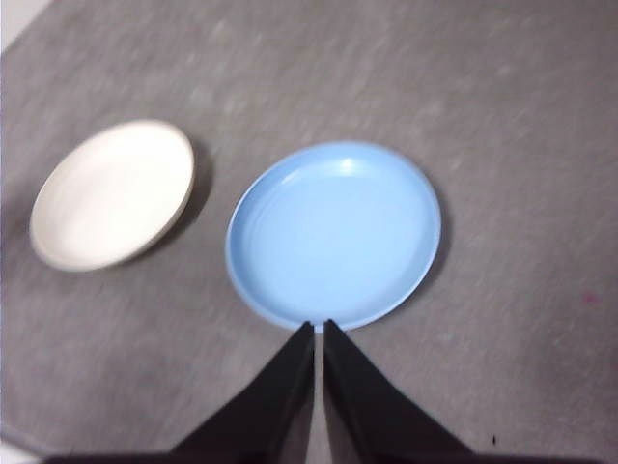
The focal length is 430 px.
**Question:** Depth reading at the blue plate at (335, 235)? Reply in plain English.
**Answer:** 41.6cm, roughly.

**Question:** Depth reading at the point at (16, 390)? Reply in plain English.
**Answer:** 41.9cm, roughly.

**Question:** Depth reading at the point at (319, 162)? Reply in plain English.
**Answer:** 45.6cm, roughly.

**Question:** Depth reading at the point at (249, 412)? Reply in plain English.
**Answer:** 7.7cm, roughly.

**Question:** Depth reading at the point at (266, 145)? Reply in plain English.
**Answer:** 50.2cm, roughly.

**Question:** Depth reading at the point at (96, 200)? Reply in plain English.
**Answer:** 51.8cm, roughly.

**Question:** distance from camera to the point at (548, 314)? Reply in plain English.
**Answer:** Around 34.0cm.

